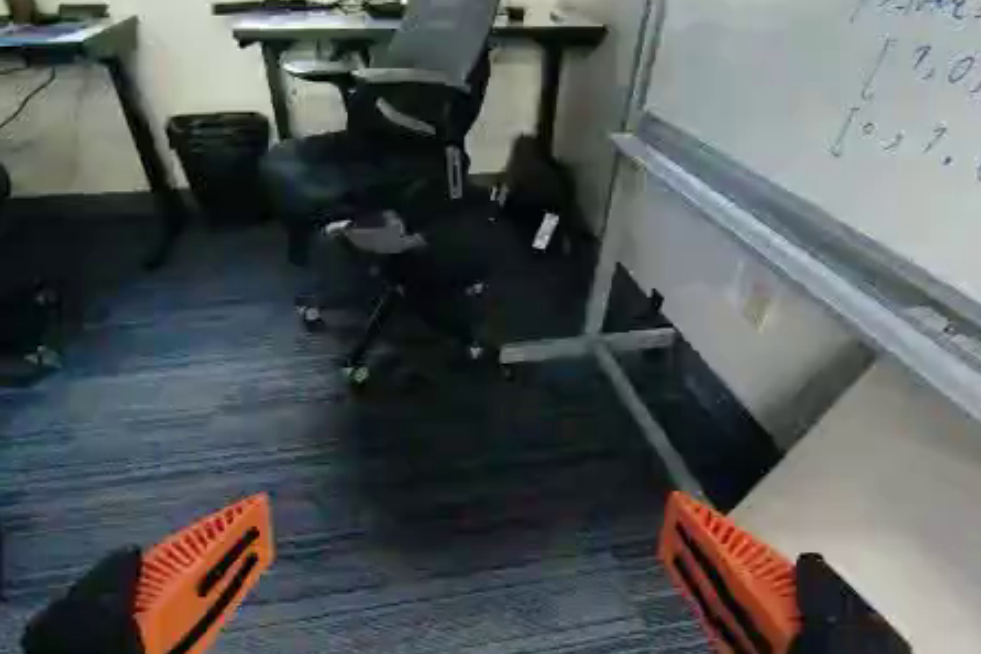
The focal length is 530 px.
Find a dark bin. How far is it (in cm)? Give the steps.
Position in the image: (223, 146)
Opposite edges: (218, 113), (218, 225)
Apparent size = 225 - 113 = 112 px
True size ≈ 43.7 cm
Distance from the camera = focal length · true size / apparent size = 530 · 43.7 / 112 = 206.8 cm
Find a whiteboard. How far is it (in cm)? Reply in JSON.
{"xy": [902, 27], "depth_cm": 56.1}
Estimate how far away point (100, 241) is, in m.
2.135
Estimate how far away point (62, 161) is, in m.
2.179
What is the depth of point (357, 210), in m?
1.245
